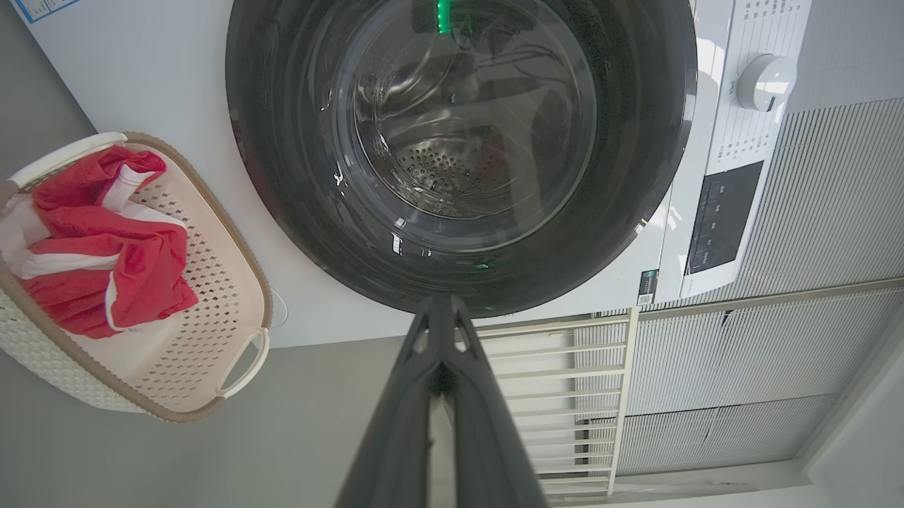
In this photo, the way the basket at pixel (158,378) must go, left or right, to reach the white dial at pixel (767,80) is right.
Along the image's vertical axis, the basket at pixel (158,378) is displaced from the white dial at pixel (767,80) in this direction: down.
